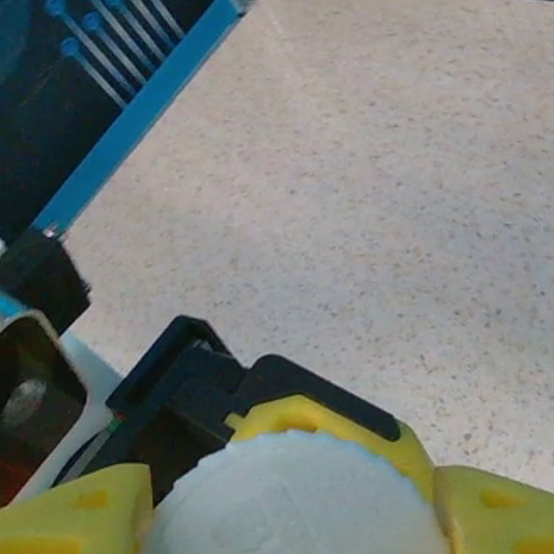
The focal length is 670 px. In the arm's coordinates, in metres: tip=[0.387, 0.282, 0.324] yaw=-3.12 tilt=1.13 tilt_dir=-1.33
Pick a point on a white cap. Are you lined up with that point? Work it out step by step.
White cap: pixel (293, 546)
Going straight down, the gripper lands at: (296, 503)
Offset right in the picture: about 0.006 m
Offset up in the picture: about -0.009 m
Picture right, in the arm's axes = (cos(yaw), sin(yaw)) = (cos(-3.12), sin(-3.12)) = (-1.000, -0.022)
Picture up, in the arm's axes = (-sin(yaw), cos(yaw)) = (0.022, -1.000)
Move = offset right * picture right + offset up * picture up = 0.006 * (-1.000, -0.022) + (-0.009) * (0.022, -1.000) = (-0.006, 0.009) m
New position = tip + move = (0.387, 0.282) + (-0.006, 0.009) = (0.381, 0.291) m
Length of the move = sqrt((-0.006)^2 + 0.009^2) = 0.011 m
Lined up (within 0.02 m)? 0.011 < 0.02, so yes
